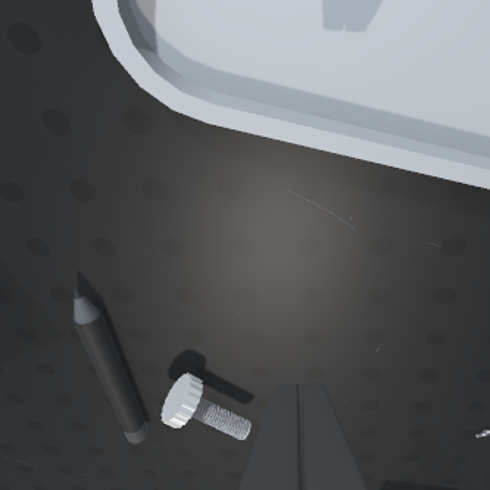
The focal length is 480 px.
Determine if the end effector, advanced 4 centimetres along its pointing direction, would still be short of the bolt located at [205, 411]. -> yes
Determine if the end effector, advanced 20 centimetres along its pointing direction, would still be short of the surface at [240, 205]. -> no
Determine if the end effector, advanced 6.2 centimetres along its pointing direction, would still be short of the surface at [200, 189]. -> yes
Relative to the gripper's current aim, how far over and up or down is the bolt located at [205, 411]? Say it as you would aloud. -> left by five centimetres, down by thirteen centimetres
